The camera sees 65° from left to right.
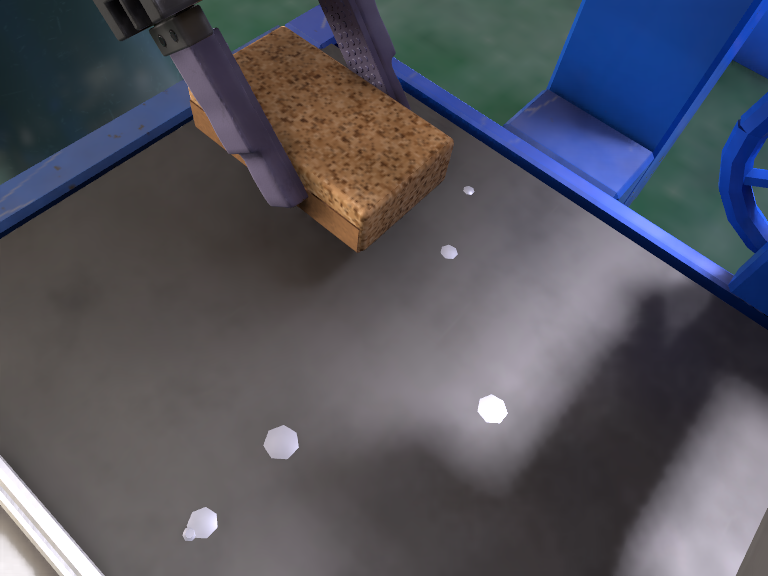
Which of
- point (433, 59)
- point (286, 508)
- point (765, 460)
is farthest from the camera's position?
point (433, 59)

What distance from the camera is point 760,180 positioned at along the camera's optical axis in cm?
31.1

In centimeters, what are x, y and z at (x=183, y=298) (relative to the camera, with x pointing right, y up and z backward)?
(-9.2, -0.5, -27.9)

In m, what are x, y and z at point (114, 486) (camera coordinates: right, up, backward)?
(-0.104, -0.077, -0.234)

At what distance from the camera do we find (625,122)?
1.181ft

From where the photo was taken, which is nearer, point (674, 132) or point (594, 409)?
point (594, 409)

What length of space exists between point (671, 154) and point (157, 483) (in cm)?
141.0

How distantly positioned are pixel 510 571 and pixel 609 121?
0.264 meters

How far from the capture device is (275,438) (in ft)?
0.817

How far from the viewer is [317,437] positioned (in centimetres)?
25.1

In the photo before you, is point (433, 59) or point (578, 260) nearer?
point (578, 260)

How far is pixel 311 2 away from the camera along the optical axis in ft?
5.050

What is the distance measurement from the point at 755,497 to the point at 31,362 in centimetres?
31.2

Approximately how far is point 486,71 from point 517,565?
139.6 cm

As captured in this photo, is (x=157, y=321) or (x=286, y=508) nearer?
(x=286, y=508)

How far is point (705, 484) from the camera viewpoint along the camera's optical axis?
10.11 inches

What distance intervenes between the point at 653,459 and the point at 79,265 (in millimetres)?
273

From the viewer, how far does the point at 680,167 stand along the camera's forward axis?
135.5 centimetres

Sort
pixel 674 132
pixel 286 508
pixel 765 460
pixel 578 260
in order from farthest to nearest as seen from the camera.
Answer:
pixel 674 132, pixel 578 260, pixel 765 460, pixel 286 508

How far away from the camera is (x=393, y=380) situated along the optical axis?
268mm

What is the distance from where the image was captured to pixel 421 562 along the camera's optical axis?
0.755ft

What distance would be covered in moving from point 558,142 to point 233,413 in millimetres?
237

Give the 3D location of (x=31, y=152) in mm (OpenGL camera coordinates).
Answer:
(-443, 170, -761)
